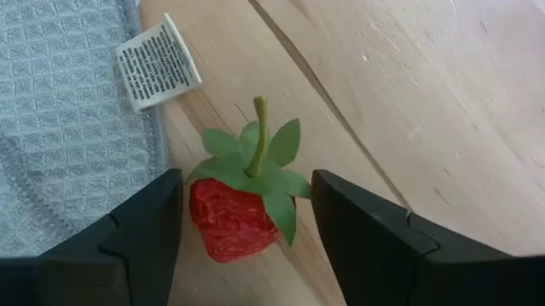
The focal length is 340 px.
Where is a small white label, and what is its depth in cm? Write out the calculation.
Location: (158, 70)
Edge pixels: (140, 34), (169, 97)
Span in the image = sqrt((169 - 140)**2 + (97 - 34)**2) = 69 px
Physical span ~ 2.4 cm
Depth = focal length * physical span / span in the image = 340 * 2.4 / 69 = 11.8 cm
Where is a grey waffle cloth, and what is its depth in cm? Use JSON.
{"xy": [25, 149], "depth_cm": 11.7}
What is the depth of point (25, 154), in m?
0.116
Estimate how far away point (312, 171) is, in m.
0.118
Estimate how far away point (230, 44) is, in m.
0.124
